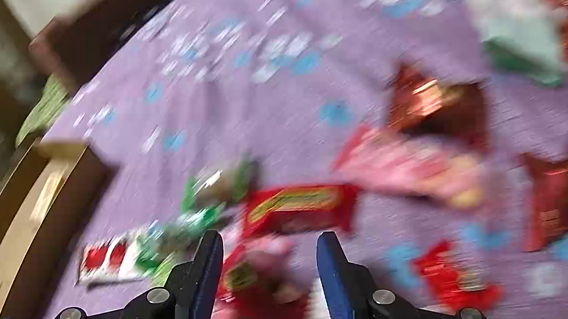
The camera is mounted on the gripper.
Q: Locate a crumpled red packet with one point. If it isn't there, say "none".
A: (262, 293)
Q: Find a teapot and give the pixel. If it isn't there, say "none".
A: none
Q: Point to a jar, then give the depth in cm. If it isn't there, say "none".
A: none
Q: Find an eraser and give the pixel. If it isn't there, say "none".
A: none
